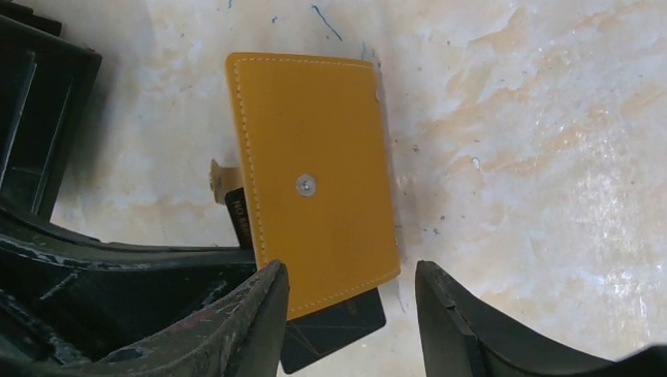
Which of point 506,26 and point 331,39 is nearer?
point 506,26

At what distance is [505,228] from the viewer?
21.3 centimetres

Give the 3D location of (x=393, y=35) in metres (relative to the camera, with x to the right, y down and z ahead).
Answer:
(0.030, -0.075, 0.222)

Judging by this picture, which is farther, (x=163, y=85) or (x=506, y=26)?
(x=163, y=85)

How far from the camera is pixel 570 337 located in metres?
0.208

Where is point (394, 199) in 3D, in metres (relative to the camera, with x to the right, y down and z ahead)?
(0.032, 0.006, 0.229)

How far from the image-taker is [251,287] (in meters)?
0.115

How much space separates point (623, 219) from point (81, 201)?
310 mm

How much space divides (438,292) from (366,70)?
13.0 cm

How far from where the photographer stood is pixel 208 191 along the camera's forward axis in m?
0.264

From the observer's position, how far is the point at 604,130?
19.5 cm

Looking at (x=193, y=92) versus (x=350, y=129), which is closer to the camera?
(x=350, y=129)

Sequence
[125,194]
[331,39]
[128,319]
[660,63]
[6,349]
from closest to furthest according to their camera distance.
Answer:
[6,349]
[128,319]
[660,63]
[331,39]
[125,194]

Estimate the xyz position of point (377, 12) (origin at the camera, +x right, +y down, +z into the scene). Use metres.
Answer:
(0.022, -0.087, 0.223)

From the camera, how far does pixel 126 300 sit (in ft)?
0.516

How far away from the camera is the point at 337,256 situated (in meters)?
0.194

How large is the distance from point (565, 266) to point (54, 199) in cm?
28.3

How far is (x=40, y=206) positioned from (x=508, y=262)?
10.19 inches

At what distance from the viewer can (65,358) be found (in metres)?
0.140

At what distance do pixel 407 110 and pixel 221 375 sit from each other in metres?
0.172

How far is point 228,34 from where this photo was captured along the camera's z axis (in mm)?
250

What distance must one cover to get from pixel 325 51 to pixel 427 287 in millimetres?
153

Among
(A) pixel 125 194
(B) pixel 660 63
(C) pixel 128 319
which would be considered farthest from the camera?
(A) pixel 125 194
